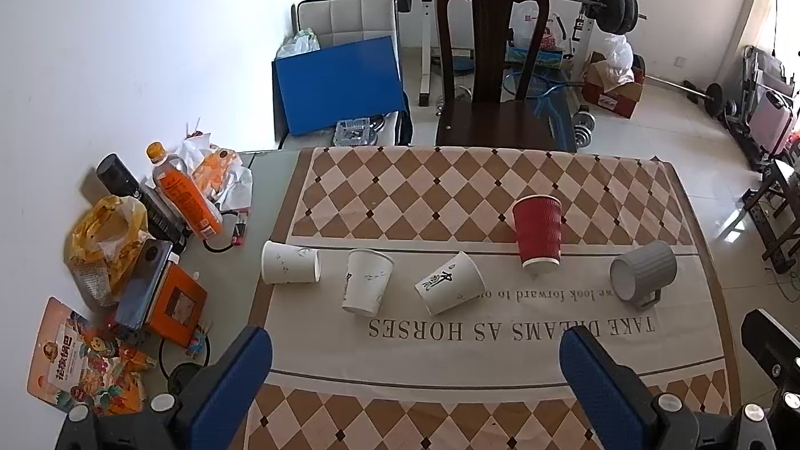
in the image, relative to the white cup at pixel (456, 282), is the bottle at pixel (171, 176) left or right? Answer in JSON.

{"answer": "left"}

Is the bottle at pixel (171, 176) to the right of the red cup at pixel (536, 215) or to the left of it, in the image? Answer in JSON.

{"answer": "left"}

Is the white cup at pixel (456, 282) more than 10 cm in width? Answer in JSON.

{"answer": false}

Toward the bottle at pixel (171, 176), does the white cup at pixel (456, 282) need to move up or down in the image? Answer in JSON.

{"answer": "up"}

